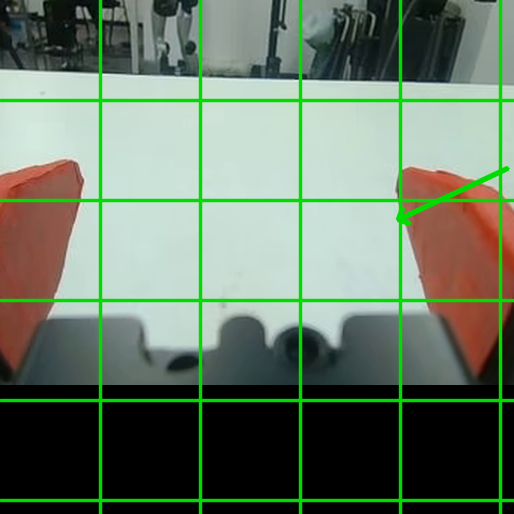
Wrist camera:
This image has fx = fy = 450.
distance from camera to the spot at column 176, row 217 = 12.2 inches
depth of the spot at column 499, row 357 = 3.3 inches
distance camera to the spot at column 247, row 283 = 9.9 inches
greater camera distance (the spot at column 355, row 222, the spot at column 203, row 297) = the spot at column 355, row 222
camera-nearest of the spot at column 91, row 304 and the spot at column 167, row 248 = the spot at column 91, row 304
